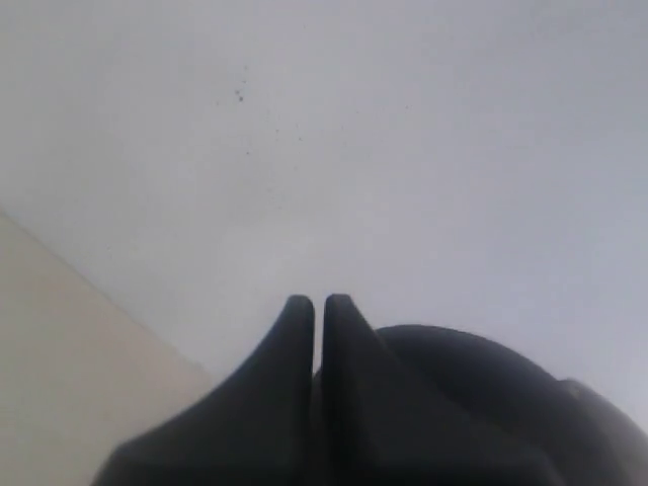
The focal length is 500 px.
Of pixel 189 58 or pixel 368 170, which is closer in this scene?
pixel 189 58

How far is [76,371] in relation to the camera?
1.803ft

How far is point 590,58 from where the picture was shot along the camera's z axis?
586 mm

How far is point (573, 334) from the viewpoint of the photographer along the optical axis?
691 mm

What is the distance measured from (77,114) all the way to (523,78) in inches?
20.47

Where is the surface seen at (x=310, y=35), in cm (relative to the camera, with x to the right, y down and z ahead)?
(-1.3, -21.0, 57.0)

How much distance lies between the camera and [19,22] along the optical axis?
0.527 meters

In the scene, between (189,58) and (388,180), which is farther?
(388,180)

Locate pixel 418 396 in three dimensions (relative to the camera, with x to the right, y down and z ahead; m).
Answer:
(0.015, 0.027, 0.076)

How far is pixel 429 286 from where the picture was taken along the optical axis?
0.692m

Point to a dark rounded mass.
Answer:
(476, 385)

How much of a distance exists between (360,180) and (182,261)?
0.272m

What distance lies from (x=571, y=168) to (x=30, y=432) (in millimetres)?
652

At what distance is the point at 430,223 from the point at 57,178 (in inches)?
18.59

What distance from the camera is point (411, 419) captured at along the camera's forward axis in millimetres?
67

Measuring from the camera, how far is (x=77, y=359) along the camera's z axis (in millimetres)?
562

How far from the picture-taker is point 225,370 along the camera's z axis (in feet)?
2.643
